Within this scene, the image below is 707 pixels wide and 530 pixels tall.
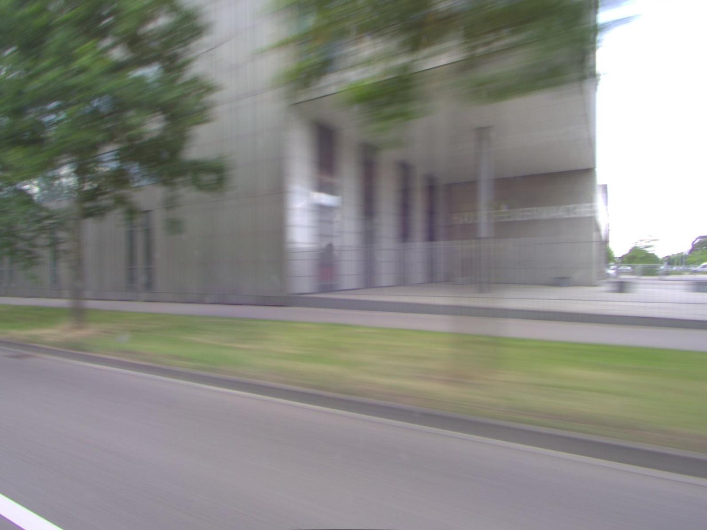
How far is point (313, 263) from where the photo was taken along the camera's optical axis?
675 inches

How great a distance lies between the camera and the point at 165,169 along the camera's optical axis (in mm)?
11181

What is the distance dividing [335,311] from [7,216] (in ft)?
34.0

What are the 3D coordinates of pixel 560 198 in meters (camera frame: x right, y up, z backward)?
(13.03, 4.07, -27.89)

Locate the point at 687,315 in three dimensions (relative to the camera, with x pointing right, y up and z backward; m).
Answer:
(8.52, -1.23, -11.31)

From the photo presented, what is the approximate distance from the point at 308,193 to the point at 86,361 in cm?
1067

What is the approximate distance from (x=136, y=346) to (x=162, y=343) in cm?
49

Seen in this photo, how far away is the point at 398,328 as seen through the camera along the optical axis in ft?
32.8

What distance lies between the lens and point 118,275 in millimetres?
21325

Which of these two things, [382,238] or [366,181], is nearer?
[366,181]

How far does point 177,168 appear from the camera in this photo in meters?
10.2

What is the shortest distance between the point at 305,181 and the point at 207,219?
463 cm

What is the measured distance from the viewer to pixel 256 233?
16.6 metres

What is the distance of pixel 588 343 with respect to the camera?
8190 millimetres

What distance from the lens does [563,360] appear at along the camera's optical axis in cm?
709

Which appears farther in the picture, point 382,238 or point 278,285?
point 382,238

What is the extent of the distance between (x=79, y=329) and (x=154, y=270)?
10727 mm

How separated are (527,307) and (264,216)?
382 inches

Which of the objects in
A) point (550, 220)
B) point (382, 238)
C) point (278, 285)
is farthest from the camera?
point (550, 220)

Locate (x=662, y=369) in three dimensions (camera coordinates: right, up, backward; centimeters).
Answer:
(437, -142, -625)

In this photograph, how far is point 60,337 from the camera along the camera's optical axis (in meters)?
9.15

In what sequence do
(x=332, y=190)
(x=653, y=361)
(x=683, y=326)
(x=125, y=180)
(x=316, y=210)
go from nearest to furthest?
(x=653, y=361), (x=683, y=326), (x=125, y=180), (x=316, y=210), (x=332, y=190)

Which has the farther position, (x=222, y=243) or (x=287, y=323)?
(x=222, y=243)
